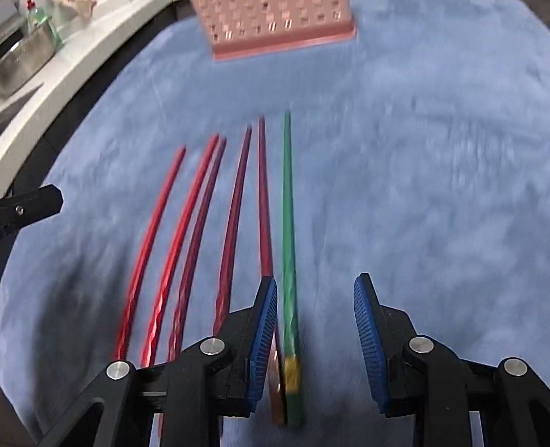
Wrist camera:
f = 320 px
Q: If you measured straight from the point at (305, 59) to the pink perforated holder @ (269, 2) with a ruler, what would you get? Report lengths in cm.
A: 8.0 cm
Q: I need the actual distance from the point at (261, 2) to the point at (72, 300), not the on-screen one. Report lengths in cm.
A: 35.6 cm
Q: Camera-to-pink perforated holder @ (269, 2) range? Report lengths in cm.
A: 29.0 cm
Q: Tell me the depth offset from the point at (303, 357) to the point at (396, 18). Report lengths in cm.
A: 16.3 cm
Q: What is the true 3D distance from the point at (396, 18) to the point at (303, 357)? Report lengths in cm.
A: 40.0 cm
